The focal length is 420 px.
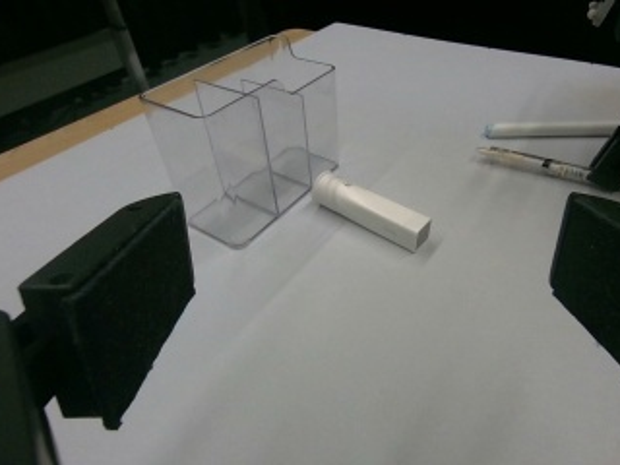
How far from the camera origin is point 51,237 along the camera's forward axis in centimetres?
33.3

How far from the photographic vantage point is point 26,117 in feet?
5.757

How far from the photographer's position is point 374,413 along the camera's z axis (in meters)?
0.203

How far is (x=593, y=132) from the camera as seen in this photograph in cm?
35.8

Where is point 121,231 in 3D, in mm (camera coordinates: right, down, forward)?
(-32, 0, 75)

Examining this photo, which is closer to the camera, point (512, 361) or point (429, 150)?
point (512, 361)

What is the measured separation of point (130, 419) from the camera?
0.711ft

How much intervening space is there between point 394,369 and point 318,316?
5.5 centimetres

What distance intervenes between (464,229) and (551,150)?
0.139m

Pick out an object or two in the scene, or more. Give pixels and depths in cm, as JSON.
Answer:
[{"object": "pen", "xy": [553, 167], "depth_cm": 31.7}]

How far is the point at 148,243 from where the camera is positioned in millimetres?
76

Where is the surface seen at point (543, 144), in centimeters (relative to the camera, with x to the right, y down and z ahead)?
(21.0, -7.9, 36.1)

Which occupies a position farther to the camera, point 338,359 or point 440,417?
point 338,359

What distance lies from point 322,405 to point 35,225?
276 millimetres

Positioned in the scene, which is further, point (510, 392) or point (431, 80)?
point (431, 80)

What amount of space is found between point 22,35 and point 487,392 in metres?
1.828

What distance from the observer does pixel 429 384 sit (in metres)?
0.210

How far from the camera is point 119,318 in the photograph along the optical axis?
0.069 meters
